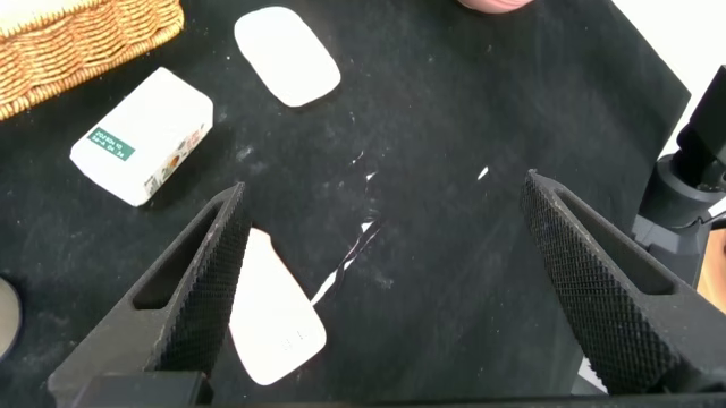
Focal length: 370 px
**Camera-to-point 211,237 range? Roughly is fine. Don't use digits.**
nine centimetres

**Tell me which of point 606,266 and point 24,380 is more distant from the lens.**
point 24,380

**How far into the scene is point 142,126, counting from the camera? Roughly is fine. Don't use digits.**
twenty-two centimetres

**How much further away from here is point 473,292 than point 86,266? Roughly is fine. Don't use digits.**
ten centimetres

